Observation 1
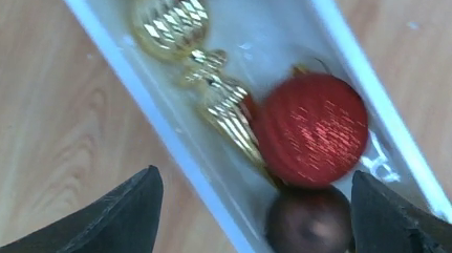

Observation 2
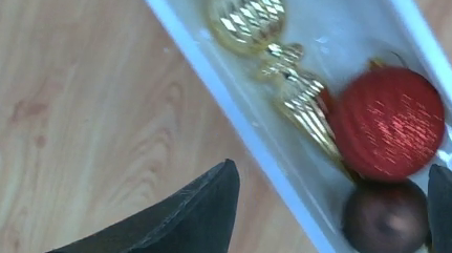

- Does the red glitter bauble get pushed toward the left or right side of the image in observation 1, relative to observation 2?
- Left.
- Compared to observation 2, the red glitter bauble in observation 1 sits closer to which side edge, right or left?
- Left.
